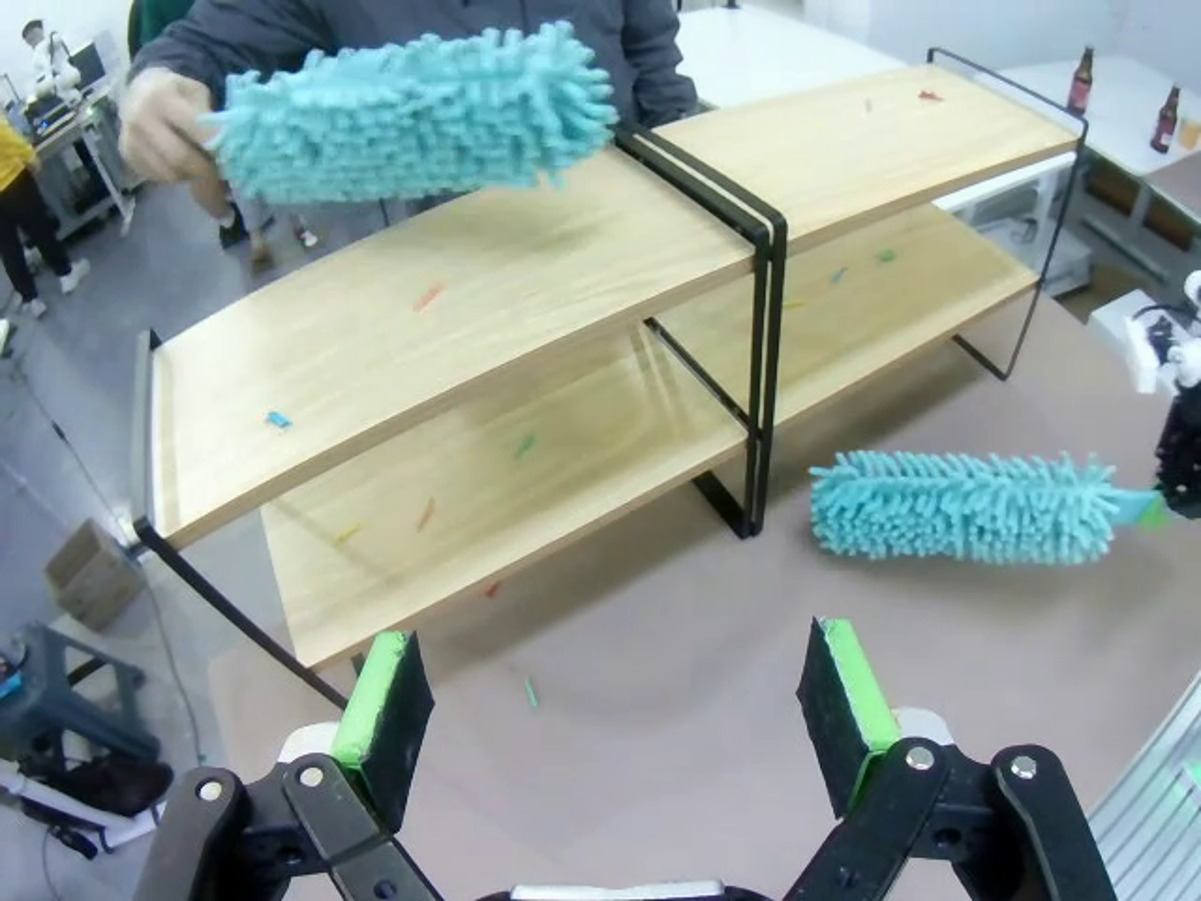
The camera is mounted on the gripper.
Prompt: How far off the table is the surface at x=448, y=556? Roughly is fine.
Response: The surface at x=448, y=556 is 157 millimeters above the table.

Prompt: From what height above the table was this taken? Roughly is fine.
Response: The lens's height over the table is 596 millimeters.

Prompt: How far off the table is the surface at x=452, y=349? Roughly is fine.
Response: The surface at x=452, y=349 is 337 millimeters above the table.

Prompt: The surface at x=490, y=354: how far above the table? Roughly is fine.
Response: Relative to the table, the height of the surface at x=490, y=354 is 337 millimeters.

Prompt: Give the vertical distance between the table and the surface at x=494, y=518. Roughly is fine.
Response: Relative to the table, the height of the surface at x=494, y=518 is 158 millimeters.

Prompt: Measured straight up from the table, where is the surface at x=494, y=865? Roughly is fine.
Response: The surface at x=494, y=865 is 0 millimeters above the table.

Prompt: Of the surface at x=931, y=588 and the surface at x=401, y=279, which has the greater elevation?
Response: Of the surface at x=931, y=588 and the surface at x=401, y=279, the surface at x=401, y=279 is higher.

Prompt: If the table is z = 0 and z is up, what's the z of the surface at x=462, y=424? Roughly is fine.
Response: Measured up from the table, the surface at x=462, y=424 is at 155 millimeters.

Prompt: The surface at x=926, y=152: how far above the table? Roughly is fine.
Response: Relative to the table, the height of the surface at x=926, y=152 is 342 millimeters.

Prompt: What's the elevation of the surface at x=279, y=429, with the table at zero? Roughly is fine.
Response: The surface at x=279, y=429 is 336 millimeters above the table.

